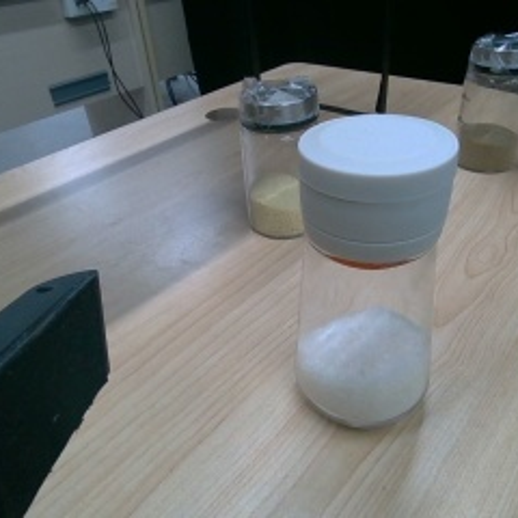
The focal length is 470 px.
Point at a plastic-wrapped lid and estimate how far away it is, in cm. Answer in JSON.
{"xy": [378, 158], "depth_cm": 18.7}
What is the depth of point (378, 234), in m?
0.191
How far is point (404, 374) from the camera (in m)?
0.243
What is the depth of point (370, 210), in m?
0.185
